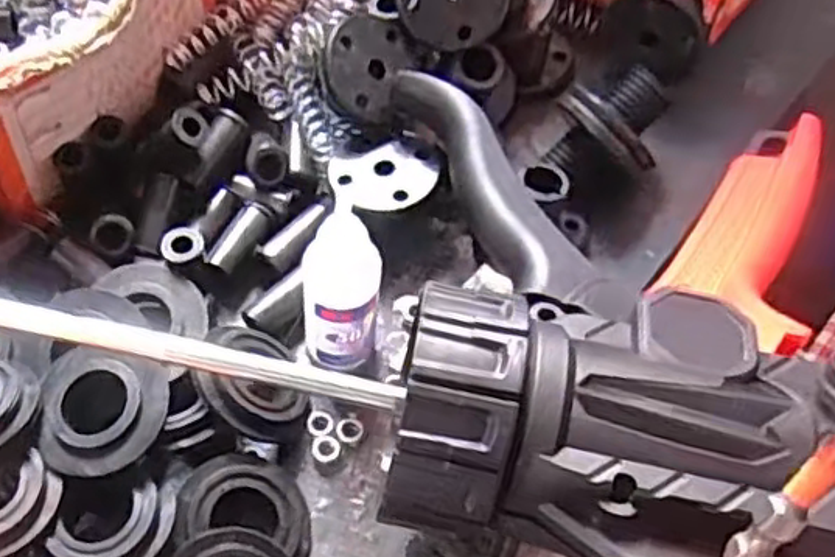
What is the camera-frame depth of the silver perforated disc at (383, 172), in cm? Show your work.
Edge pixels: (333, 194), (440, 162)
True size across the view ≈ 4.2 cm
Size in pixels = √((440 - 333)² + (194 - 162)²) = 112 px
Focal length ≈ 900 px
Distance from the camera = focal length × true size / size in pixels = 900 × 4.2 / 112 = 33.8 cm
